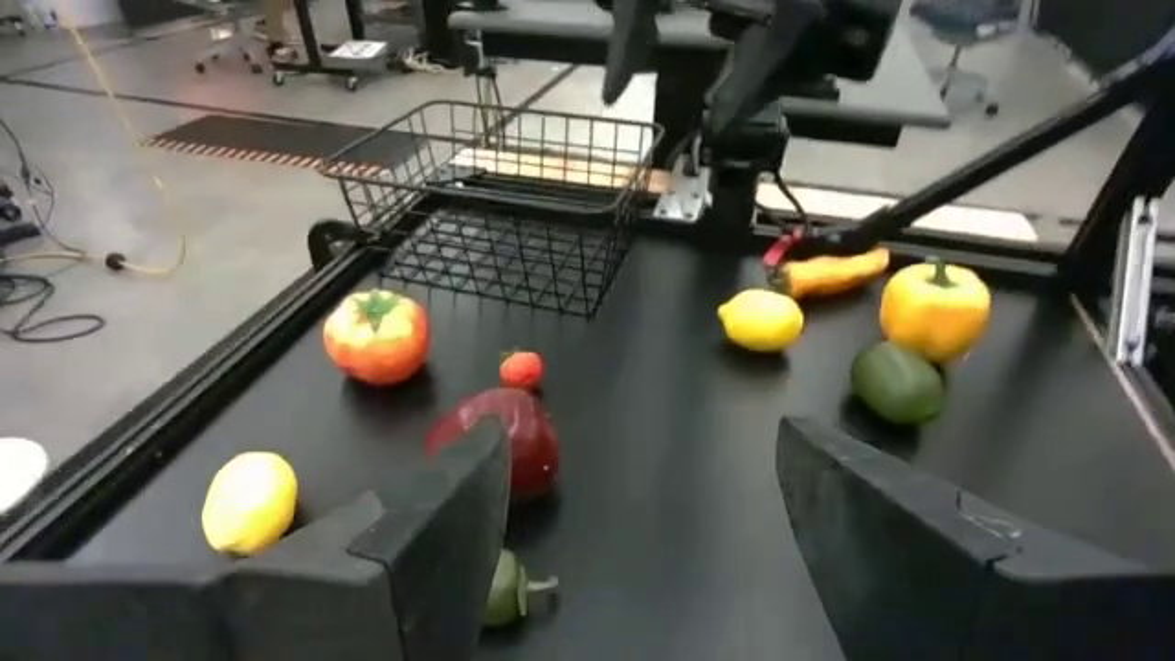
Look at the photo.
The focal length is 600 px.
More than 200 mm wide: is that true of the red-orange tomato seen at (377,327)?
nope

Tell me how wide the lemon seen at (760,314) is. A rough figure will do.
70 mm

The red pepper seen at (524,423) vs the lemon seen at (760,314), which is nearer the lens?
the red pepper

